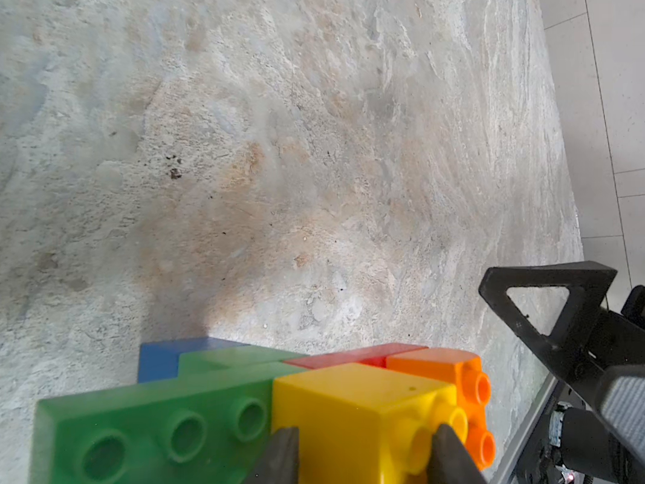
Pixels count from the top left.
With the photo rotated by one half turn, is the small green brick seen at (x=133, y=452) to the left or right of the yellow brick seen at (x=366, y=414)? right
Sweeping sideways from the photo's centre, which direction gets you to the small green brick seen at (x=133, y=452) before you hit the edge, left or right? left
